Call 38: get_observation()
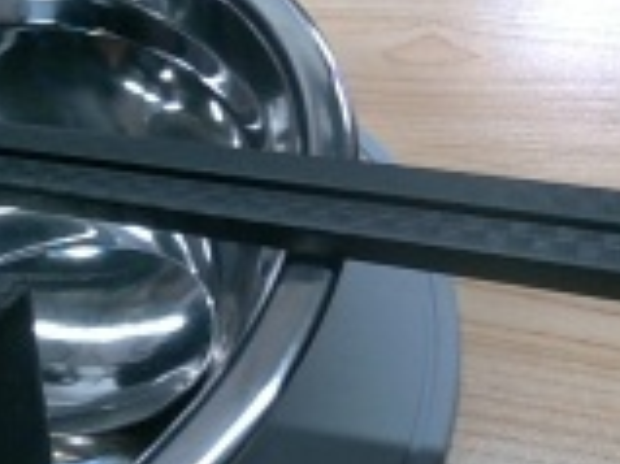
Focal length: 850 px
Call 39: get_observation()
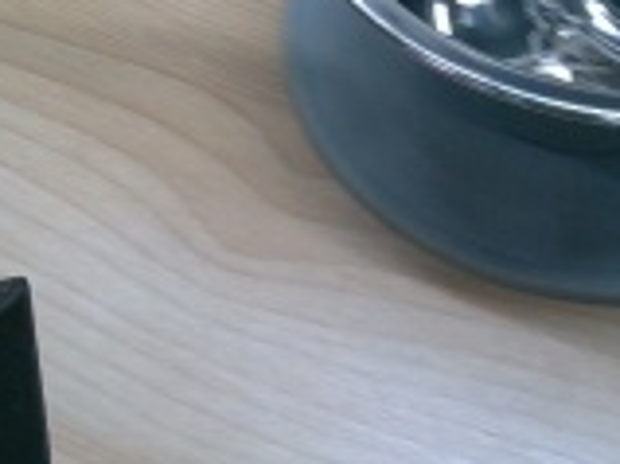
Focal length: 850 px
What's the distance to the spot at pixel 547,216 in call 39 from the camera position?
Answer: 18.3 cm or so.
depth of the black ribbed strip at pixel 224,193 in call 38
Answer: Depth: 10.1 cm.
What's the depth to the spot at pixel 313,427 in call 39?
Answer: About 16.7 cm.
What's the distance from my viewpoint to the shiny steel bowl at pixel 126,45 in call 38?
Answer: Maybe 15.7 cm.
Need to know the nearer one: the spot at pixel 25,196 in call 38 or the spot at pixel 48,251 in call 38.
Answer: Pretty sure it's the spot at pixel 25,196 in call 38.
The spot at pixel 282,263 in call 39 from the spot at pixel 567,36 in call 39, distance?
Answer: Roughly 8.8 cm in a straight line.
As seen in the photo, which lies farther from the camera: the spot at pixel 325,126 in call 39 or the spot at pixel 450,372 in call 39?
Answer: The spot at pixel 325,126 in call 39 lies farther out.
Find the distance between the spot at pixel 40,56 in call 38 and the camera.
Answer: Estimated at 16.4 cm.
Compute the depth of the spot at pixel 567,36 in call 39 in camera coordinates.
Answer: Roughly 20.2 cm.
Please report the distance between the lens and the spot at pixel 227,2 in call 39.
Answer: 23.2 cm, roughly.
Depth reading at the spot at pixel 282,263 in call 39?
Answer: Roughly 18.7 cm.
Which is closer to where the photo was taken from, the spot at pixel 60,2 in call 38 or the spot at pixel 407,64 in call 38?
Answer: Looks like the spot at pixel 60,2 in call 38.
